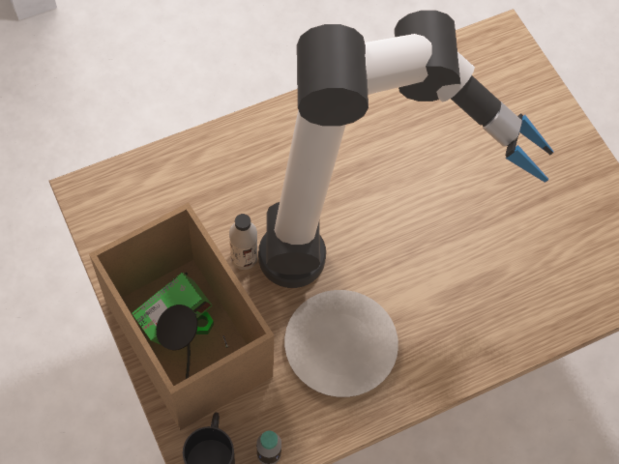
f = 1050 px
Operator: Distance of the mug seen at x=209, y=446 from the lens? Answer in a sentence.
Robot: Seen from the camera, the mug seen at x=209, y=446 lies at a depth of 1.92 meters.
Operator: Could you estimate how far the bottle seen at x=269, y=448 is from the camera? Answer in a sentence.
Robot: The bottle seen at x=269, y=448 appears at a camera distance of 1.82 meters.
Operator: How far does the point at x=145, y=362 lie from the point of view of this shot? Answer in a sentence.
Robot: The scene depth at the point at x=145, y=362 is 1.89 meters.
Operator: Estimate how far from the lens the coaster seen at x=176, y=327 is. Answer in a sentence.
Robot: The coaster seen at x=176, y=327 sits 1.92 meters from the camera.
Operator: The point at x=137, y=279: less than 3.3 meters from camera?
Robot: Yes.
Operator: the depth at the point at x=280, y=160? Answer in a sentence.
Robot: The depth of the point at x=280, y=160 is 2.20 meters.
